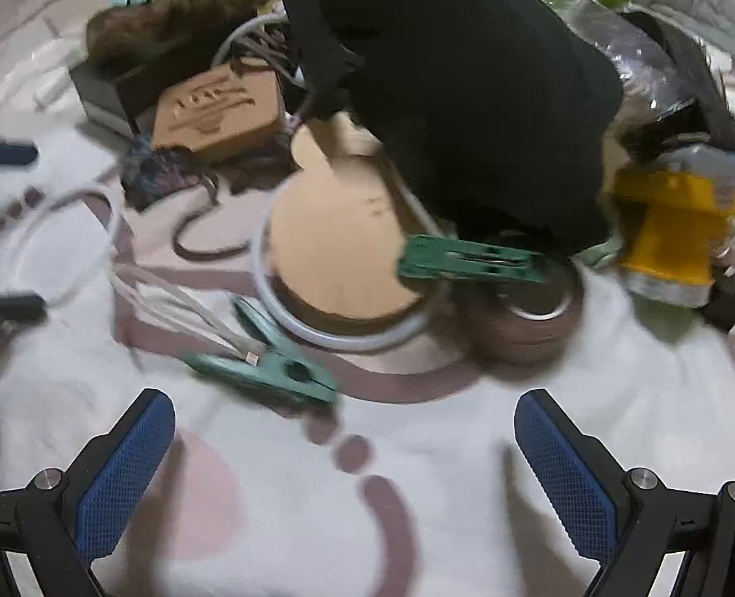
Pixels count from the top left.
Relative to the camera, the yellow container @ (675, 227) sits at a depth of 14 centimetres.
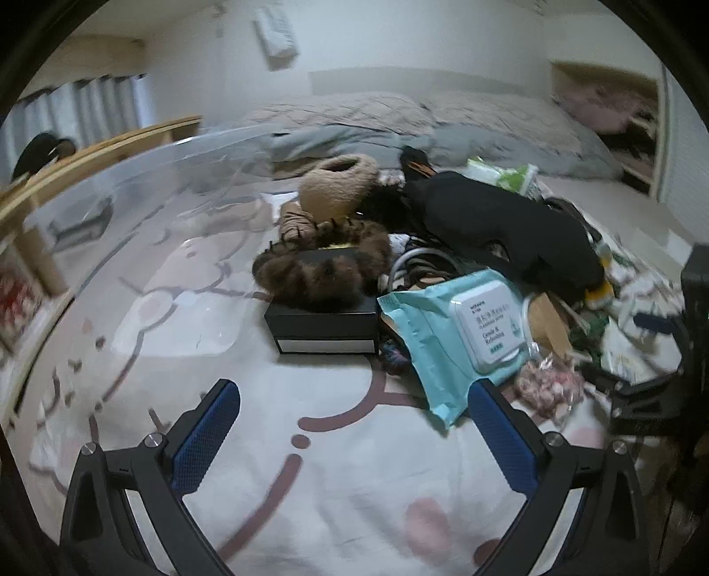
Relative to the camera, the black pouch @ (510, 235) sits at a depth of 23 centimetres.
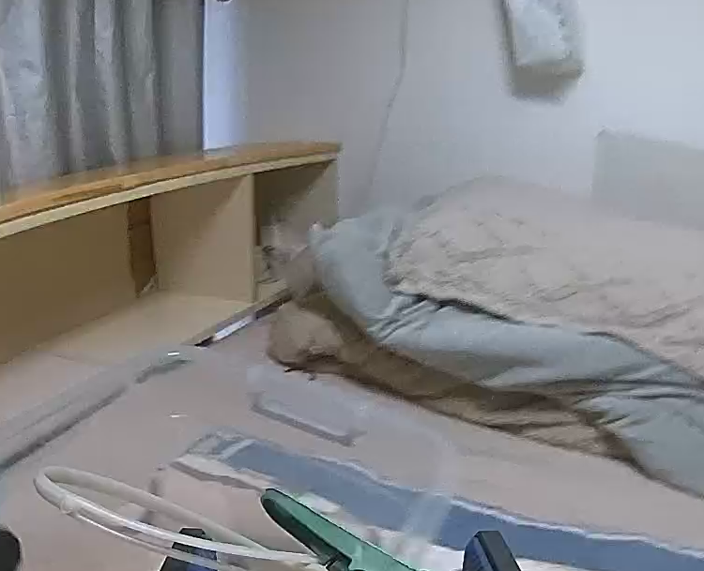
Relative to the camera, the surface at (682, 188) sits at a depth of 101 centimetres.
